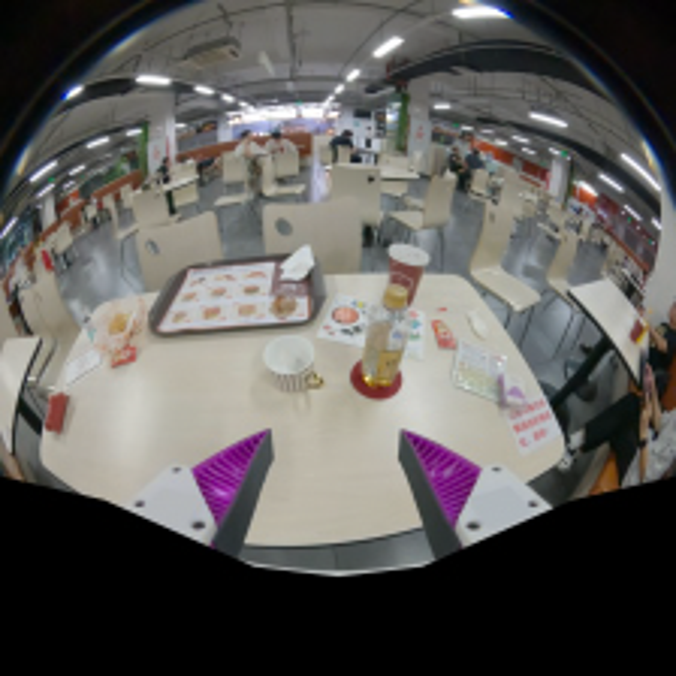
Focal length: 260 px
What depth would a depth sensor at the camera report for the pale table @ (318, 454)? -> 34.9 centimeters
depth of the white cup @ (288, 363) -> 45.3 centimeters
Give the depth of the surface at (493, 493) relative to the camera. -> 7.1 centimeters
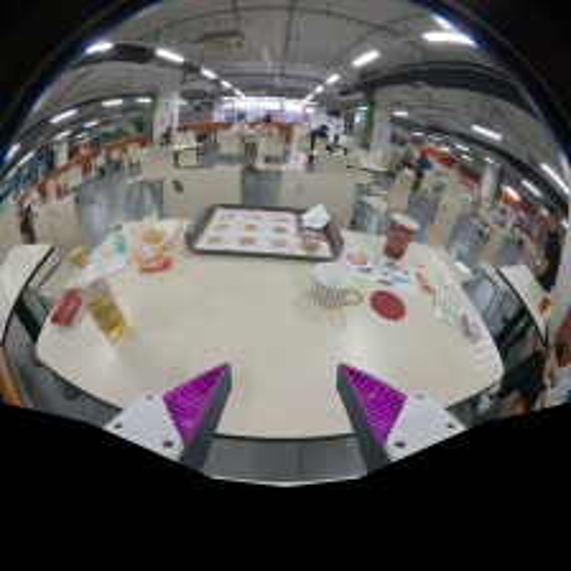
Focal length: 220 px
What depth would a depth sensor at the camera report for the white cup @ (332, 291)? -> 40.2 centimeters
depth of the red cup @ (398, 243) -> 57.3 centimeters
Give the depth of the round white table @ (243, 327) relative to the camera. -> 37.8 centimeters
